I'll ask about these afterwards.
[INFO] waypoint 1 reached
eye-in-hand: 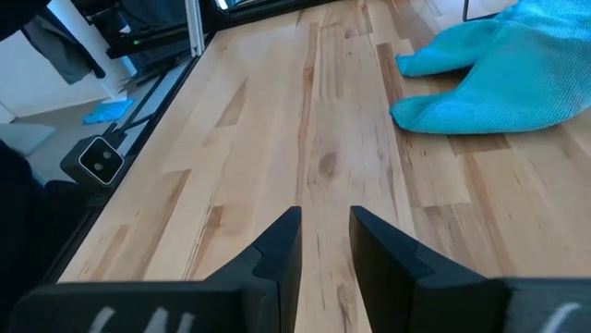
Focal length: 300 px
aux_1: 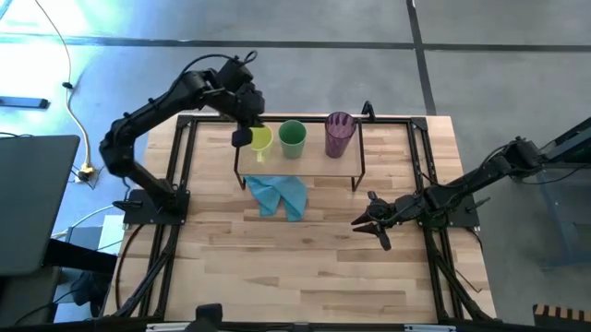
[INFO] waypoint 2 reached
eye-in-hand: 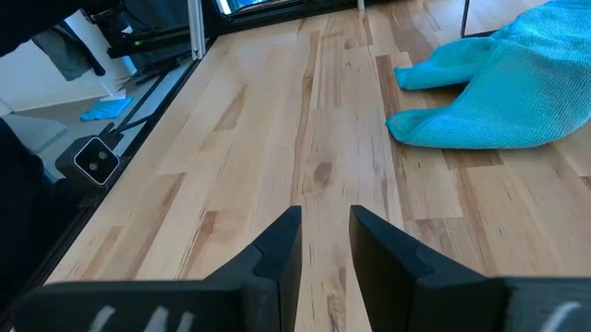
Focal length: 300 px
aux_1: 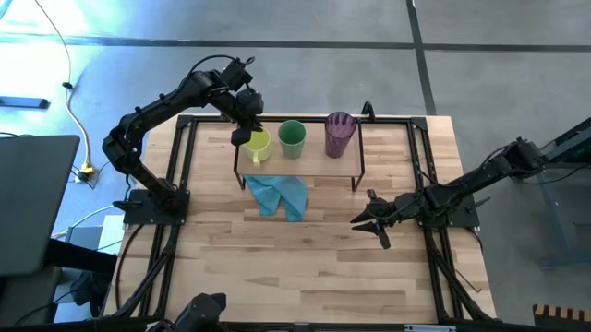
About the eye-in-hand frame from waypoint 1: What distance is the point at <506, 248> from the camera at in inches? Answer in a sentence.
Relative to the camera, the point at <506, 248> sits at a depth of 7.6 in.
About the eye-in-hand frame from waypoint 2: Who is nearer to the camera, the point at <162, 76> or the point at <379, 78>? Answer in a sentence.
Between the point at <379, 78> and the point at <162, 76>, the nearer to the camera turns out to be the point at <379, 78>.
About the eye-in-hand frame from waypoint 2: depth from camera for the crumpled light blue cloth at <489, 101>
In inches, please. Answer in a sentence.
From the lens, the crumpled light blue cloth at <489, 101> is about 10.7 in away.
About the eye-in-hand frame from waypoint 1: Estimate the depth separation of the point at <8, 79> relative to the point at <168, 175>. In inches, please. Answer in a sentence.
Along the viewing axis, the point at <8, 79> lies beyond the point at <168, 175> by 86.6 in.
